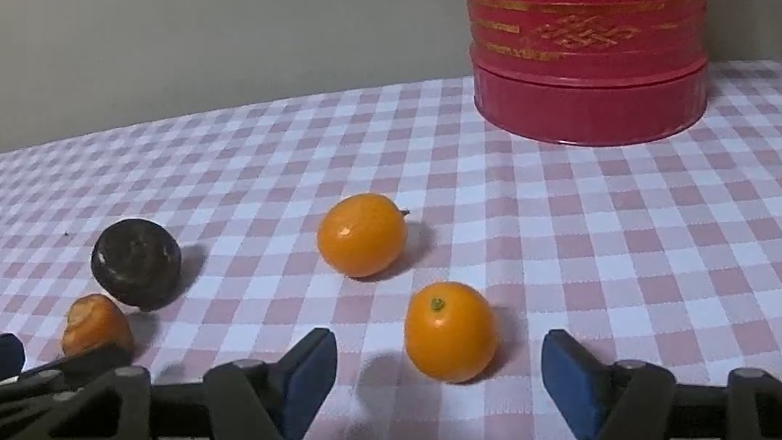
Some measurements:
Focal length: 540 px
(1) Printing this photo line by line beginning at the top, would the small orange fruit at column 451, row 334 start printing earlier than the dark fruit at column 136, row 262?
Solution: no
(2) Compared with the dark fruit at column 136, row 262, which side edge of the frame is the small orange fruit at column 451, row 334 farther from, right or left?
Solution: left
(3) If the column index for the dark fruit at column 136, row 262 were accidentally copied from the small orange fruit at column 451, row 334, would it be too small or too large, with columns numbered left to right?
Solution: too large
